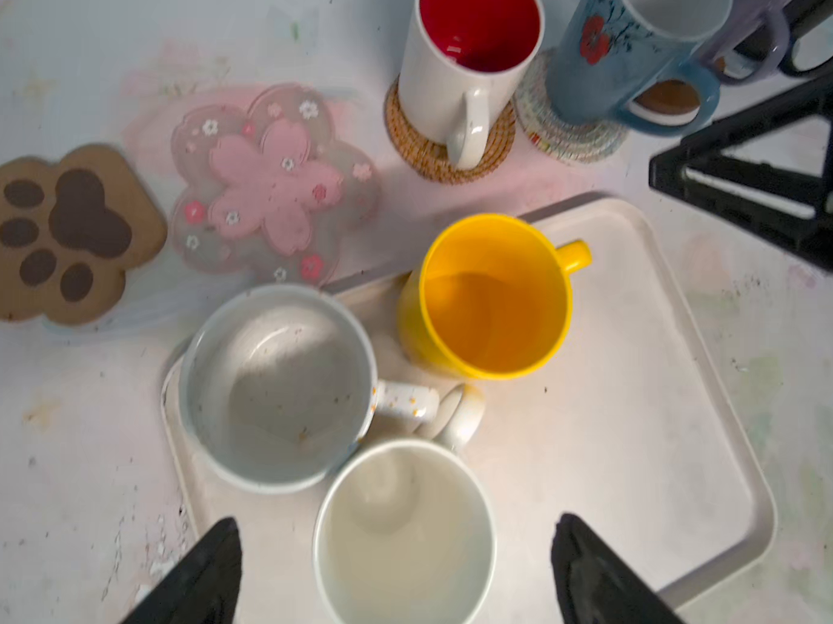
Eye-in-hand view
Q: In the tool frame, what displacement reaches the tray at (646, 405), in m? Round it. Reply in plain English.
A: The hand-frame displacement from the fingertips to the tray at (646, 405) is 0.19 metres right, 0.13 metres down and 0.18 metres forward.
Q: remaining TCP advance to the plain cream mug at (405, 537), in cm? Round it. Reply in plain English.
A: Projected onto the approach axis, the distance from the fingertips to the plain cream mug at (405, 537) comes to 10 centimetres.
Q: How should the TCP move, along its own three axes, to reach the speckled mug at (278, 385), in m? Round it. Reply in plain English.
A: The TCP reaches the speckled mug at (278, 385) after a tool-frame translation of 0.08 metres left, 0.09 metres down and 0.15 metres forward.
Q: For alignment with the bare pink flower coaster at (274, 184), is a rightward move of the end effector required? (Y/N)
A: N
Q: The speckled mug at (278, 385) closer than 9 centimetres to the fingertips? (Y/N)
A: N
